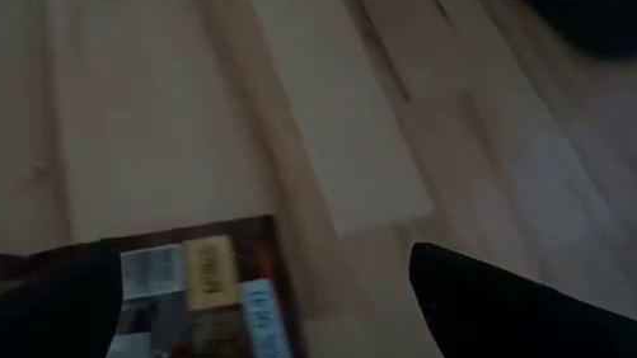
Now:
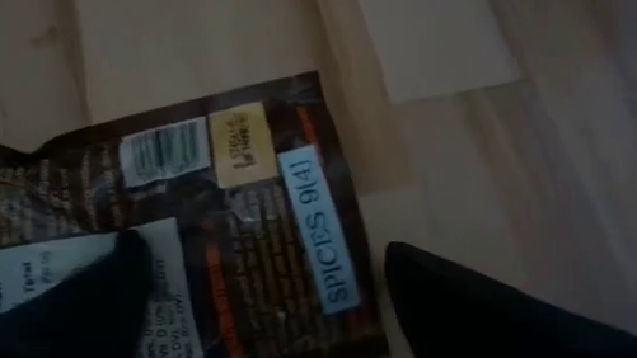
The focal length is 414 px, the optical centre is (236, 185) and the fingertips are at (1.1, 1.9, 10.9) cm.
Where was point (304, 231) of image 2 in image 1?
[258, 351]
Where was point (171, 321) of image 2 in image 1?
out of view
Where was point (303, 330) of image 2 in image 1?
out of view
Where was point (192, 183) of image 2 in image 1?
[168, 303]
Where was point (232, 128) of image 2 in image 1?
[202, 257]
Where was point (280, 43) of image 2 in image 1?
[240, 181]
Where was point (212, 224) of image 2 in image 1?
[182, 340]
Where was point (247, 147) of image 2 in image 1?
[214, 276]
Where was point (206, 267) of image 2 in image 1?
out of view
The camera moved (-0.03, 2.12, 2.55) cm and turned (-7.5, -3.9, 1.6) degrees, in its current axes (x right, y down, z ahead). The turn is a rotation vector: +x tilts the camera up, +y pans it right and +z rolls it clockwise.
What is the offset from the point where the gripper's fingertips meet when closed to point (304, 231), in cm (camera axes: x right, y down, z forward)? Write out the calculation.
Same point in image 1: (258, 351)
Lens distortion: small
With the camera's turn undone = (258, 351) rotated by (7.5, 3.9, -1.6) degrees = (289, 291)
Parallax in y = 291 - 231 = 60 px
Pixels from centre = 291 - 185 = 106 px
Depth = (focal length * move down - pixels from centre * move ahead) / parallax = (414 * 2.12 - 106 * 2.55) / 60 = (877.68 - 270.3) / 60 = 607.38 / 60 = 10.1 cm
Right of the camera = (x - centre x) * depth / focal length = (304 - 236) * 10.1 / 414 = 1.7 cm
Down from the camera = (y - centre y) * depth / focal length = (231 - 185) * 10.1 / 414 = 1.1 cm
From the fingertips = (right, down, depth) - fingertips = (1.7, 1.1, 10.1) - (1.1, 1.9, 10.9) = (0.6, -0.8, -0.8) cm
Between the fingers? yes
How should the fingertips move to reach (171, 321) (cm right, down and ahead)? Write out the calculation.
Same point in image 1: out of view, so can't triangulate
Depth ~ 10.0 cm
Right of the camera = (x - centre x) * depth / focal length = (171 - 236) * 10.0 / 414 = -1.6 cm
Down from the camera = (y - centre y) * depth / focal length = (321 - 185) * 10.0 / 414 = 3.3 cm
From the fingertips = (right, down, depth) - fingertips = (-1.6, 3.3, 10.0) - (1.1, 1.9, 10.9) = (-2.7, 1.4, -0.9) cm
Between the fingers? maybe
